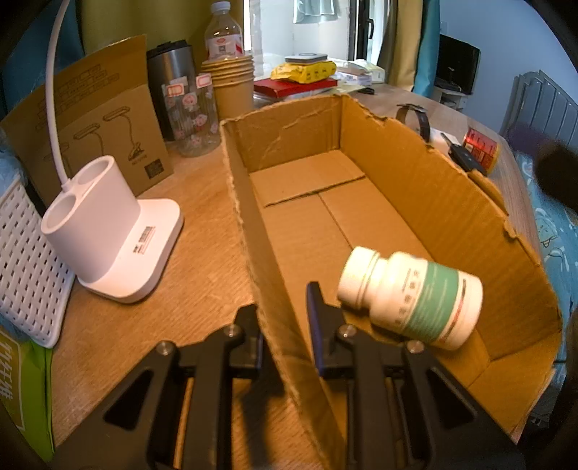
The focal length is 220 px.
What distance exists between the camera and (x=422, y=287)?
0.280ft

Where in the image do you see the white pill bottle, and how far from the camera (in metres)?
(410, 295), 0.086 metres

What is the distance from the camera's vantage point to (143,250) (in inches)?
5.78

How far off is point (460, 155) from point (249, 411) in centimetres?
31.1

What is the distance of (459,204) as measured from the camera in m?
0.11

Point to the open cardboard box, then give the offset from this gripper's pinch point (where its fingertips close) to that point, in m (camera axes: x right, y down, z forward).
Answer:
(415, 174), offset (0.094, -0.078, 0.008)

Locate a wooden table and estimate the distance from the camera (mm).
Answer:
(202,260), 156 mm

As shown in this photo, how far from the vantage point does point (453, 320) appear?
7.5 cm

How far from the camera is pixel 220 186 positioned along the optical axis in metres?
0.21

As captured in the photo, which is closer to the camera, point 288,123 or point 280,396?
point 280,396

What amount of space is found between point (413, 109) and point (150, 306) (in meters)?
0.34

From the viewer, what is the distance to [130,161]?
0.19 meters

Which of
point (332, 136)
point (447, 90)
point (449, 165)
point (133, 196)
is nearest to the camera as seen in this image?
point (449, 165)

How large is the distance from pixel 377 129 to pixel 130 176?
253mm

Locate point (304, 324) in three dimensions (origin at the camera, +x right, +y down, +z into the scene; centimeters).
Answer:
(1.0, 5.3, 12.1)

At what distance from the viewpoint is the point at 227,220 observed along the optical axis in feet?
0.60

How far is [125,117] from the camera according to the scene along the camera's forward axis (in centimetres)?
15.5

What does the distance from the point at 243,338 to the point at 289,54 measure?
9.068 ft

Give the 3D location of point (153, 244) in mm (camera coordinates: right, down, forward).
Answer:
(-104, 9, 151)

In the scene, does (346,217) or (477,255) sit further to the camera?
(346,217)
